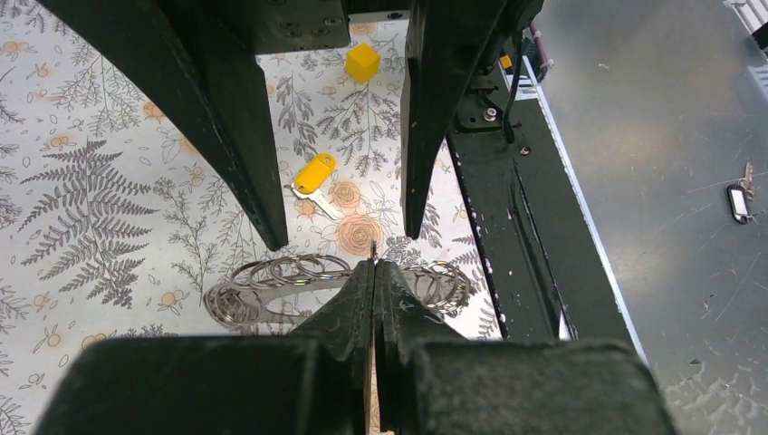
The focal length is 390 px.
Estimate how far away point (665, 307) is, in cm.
37.7
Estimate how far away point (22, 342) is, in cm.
28.1
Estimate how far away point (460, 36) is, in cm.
9.6
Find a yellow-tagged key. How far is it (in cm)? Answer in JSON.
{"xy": [318, 169], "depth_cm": 36.8}
